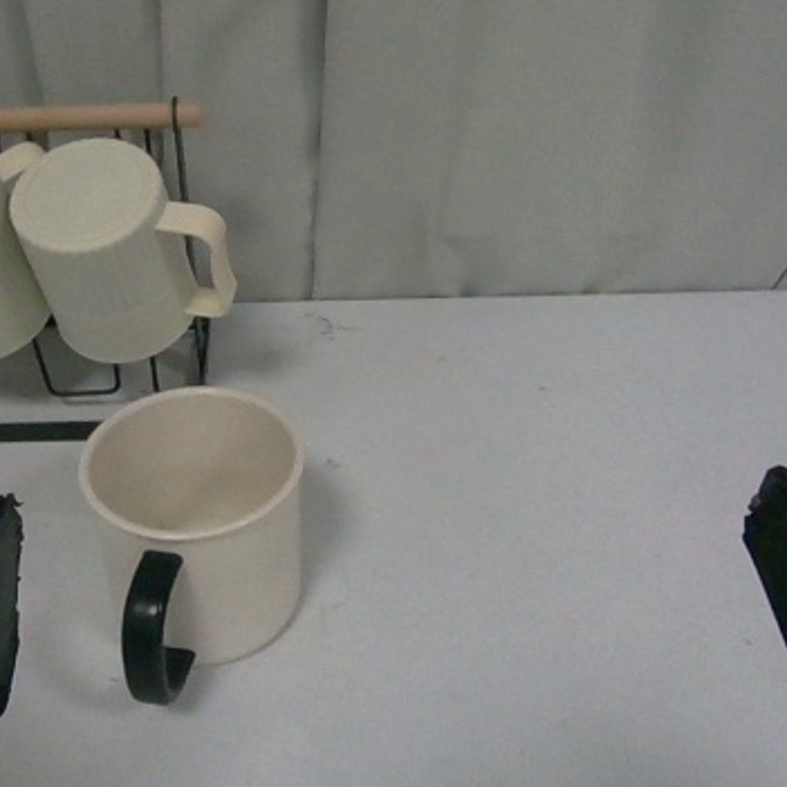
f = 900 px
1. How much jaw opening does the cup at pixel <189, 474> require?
I'd estimate 82 mm.
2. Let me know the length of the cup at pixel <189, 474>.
I'd put the cup at pixel <189, 474> at 119 mm.
